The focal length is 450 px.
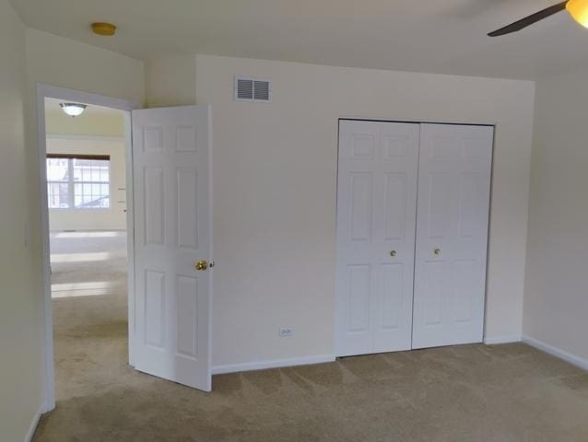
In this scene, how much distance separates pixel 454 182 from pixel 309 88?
1.57 metres

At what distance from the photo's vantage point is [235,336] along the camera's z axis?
355 centimetres

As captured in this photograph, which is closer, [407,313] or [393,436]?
[393,436]

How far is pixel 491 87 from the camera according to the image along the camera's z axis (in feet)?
13.1

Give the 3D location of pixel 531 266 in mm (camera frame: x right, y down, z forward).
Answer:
(2229, 428, 4195)

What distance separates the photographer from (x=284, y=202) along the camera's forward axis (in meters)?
3.57

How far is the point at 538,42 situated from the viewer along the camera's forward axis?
2939 mm

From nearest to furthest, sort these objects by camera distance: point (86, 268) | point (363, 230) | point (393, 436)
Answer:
point (393, 436)
point (363, 230)
point (86, 268)

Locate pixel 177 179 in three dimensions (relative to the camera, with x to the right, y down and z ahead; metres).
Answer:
(-0.83, -0.30, 3.20)

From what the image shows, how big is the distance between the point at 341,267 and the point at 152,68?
2191mm

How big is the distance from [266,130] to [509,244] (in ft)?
8.26

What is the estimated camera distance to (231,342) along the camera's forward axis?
11.6 ft

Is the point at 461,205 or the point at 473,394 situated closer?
the point at 473,394

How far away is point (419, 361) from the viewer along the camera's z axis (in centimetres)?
380

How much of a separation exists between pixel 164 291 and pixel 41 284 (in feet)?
2.68

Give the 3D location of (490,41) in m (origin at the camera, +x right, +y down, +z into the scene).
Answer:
(1.29, -1.18, 2.93)

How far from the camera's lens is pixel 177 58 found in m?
3.31

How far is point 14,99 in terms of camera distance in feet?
8.05

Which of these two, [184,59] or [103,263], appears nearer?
[184,59]

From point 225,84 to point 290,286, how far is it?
1668 millimetres

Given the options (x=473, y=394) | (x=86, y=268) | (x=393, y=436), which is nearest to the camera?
(x=393, y=436)

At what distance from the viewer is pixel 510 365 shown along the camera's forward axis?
3.76m

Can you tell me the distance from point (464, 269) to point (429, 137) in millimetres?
1262
